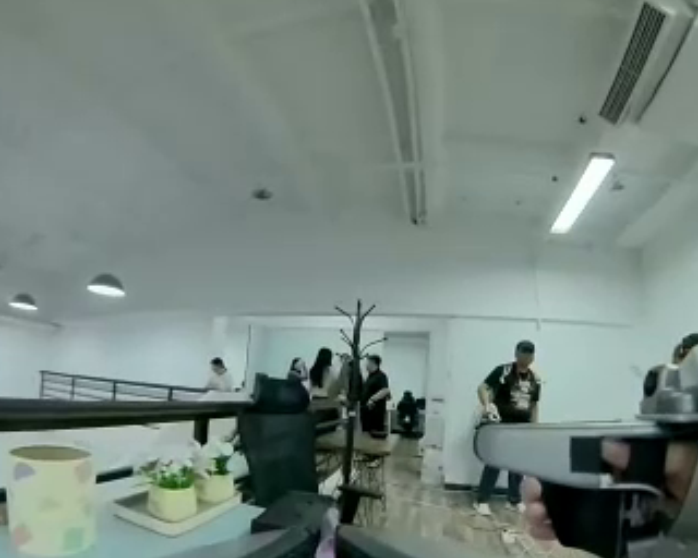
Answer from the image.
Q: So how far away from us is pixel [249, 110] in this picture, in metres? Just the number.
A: 2.894
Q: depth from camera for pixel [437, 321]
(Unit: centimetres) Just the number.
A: 457.3
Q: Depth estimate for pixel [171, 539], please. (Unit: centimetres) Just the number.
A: 48.4
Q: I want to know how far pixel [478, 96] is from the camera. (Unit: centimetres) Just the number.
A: 261.8
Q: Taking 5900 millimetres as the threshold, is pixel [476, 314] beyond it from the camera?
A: no
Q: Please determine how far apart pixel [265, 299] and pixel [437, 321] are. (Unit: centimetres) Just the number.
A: 243.5
